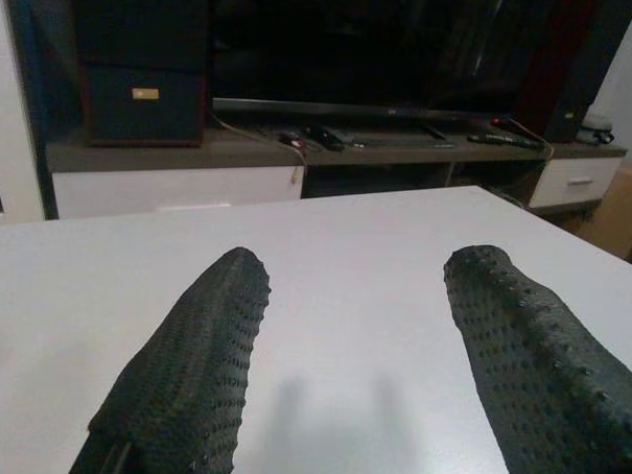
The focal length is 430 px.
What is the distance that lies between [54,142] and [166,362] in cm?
98.4

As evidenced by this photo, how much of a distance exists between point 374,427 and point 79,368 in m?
0.187

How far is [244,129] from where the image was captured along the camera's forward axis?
1123 mm

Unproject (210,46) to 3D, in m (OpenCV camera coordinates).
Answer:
(-0.245, -0.444, 0.999)

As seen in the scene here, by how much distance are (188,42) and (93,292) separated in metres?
0.688

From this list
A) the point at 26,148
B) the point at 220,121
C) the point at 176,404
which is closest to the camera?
the point at 176,404

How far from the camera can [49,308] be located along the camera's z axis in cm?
31.1

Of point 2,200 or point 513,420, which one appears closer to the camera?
point 513,420

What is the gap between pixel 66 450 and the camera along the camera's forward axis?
0.722 feet

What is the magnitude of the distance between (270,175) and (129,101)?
1.131 ft

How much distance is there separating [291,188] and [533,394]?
3.440 feet

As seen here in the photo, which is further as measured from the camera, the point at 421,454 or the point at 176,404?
the point at 421,454

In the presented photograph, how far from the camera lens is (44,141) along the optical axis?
0.868 meters

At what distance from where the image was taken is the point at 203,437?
63mm

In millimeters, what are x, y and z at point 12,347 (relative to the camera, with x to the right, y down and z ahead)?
(-195, 71, 276)

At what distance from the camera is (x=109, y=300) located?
1.076ft

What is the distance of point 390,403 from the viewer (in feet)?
0.906

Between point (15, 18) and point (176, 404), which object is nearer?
point (176, 404)

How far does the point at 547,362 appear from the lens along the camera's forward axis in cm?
6.2

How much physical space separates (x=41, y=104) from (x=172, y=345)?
3.395 feet

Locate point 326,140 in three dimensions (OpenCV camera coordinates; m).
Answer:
(0.029, -0.255, 1.134)

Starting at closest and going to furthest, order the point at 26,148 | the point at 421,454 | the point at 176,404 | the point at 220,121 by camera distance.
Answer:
the point at 176,404 < the point at 421,454 < the point at 26,148 < the point at 220,121

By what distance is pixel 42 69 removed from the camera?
966mm
